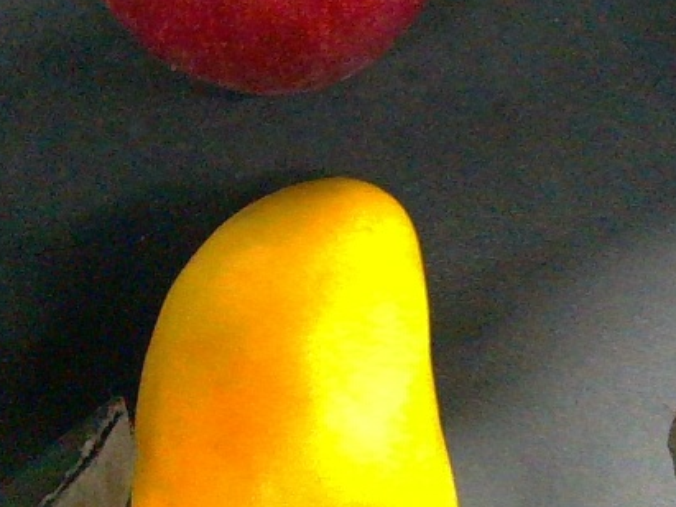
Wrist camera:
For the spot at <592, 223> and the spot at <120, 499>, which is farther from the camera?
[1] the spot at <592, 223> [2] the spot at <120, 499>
[1] the spot at <592, 223>
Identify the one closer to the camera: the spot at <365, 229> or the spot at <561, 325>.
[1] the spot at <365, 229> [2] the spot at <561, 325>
[1] the spot at <365, 229>
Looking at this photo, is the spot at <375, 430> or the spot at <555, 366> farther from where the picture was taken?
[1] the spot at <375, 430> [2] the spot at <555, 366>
[2] the spot at <555, 366>
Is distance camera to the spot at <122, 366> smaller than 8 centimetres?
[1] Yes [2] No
[2] No
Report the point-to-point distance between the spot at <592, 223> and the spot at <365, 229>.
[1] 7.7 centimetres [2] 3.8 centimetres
[1] 7.7 centimetres
